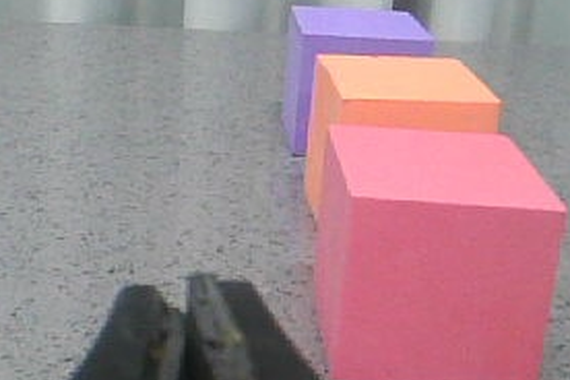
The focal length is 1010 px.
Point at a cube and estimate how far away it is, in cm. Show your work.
Location: (438, 226)
Edges: (316, 250), (557, 269)
Apparent size = sqrt((557 - 316)^2 + (269 - 250)^2) = 242 px
Real size: about 7.4 cm
Depth = focal length * real size / apparent size = 1010 * 7.4 / 242 = 30.9 cm
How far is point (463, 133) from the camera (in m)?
0.34
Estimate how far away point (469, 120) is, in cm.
36.9
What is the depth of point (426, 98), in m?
0.37
